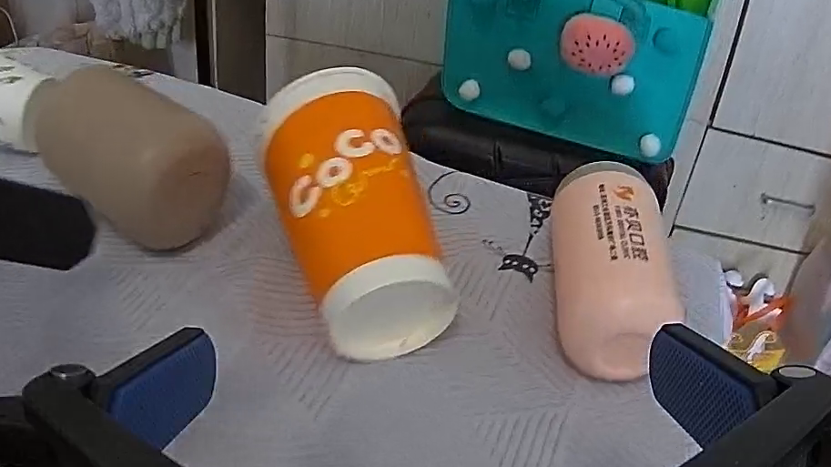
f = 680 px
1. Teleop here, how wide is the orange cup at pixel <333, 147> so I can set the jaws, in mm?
68mm
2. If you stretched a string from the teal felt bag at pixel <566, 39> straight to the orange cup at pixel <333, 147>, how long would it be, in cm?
45.4cm
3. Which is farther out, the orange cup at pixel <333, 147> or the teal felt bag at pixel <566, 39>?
the teal felt bag
